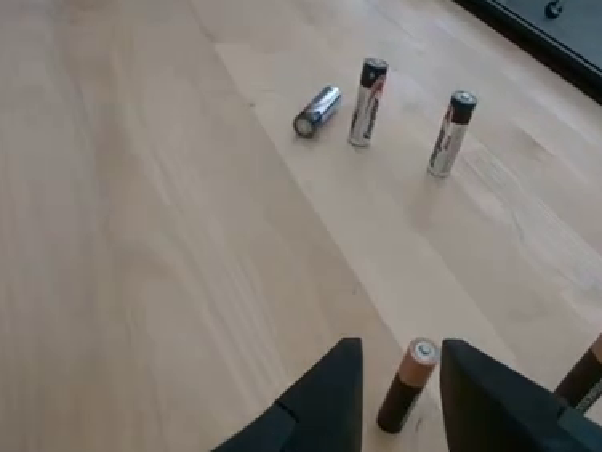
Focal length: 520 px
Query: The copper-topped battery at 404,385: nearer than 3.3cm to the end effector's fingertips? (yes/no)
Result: No.
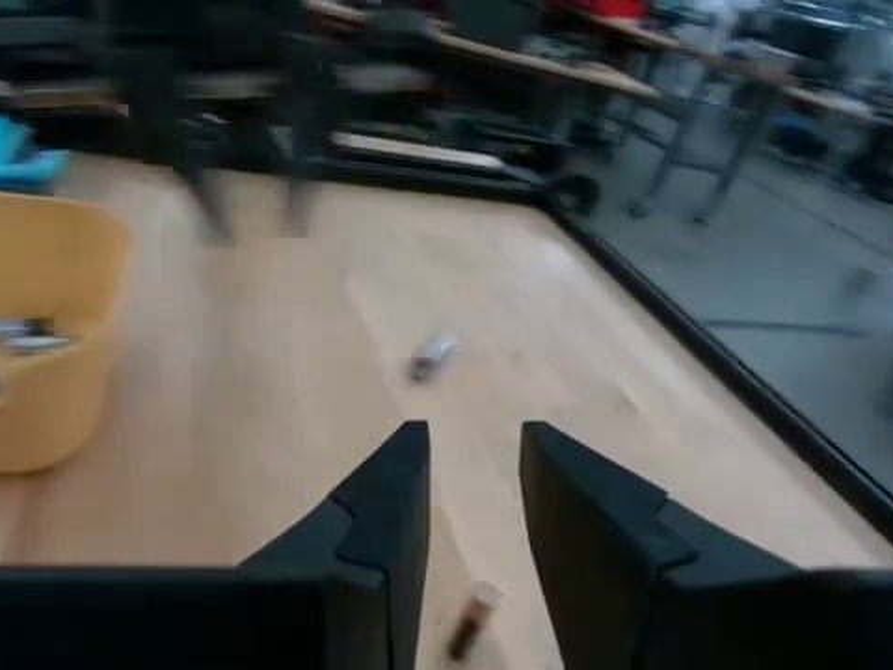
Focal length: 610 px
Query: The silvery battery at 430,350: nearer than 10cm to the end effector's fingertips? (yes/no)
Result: No.
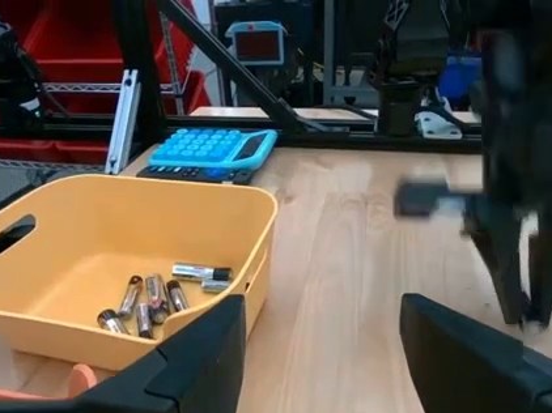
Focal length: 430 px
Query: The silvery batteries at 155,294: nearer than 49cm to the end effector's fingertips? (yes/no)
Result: Yes.
